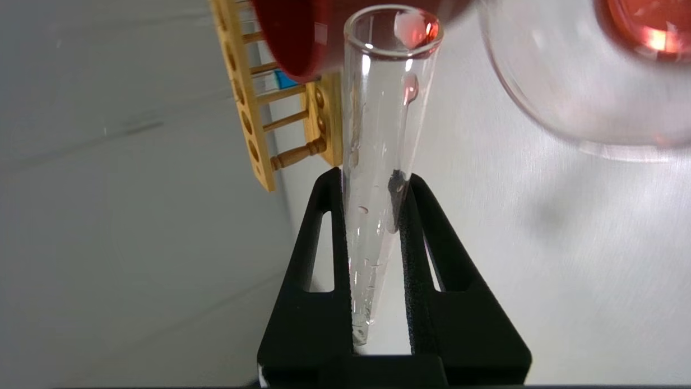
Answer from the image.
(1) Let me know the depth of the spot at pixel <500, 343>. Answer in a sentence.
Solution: The distance between the lens and the spot at pixel <500, 343> is 6.9 centimeters.
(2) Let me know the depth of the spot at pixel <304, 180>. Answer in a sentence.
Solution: The distance between the lens and the spot at pixel <304, 180> is 55.3 centimeters.
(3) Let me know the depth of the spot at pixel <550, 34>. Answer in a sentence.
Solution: The distance between the lens and the spot at pixel <550, 34> is 16.0 centimeters.
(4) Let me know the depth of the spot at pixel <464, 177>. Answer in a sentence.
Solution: The distance between the lens and the spot at pixel <464, 177> is 23.6 centimeters.
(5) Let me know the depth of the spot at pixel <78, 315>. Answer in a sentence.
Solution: The distance between the lens and the spot at pixel <78, 315> is 59.1 centimeters.
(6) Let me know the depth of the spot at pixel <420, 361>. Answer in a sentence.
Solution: The distance between the lens and the spot at pixel <420, 361> is 6.2 centimeters.
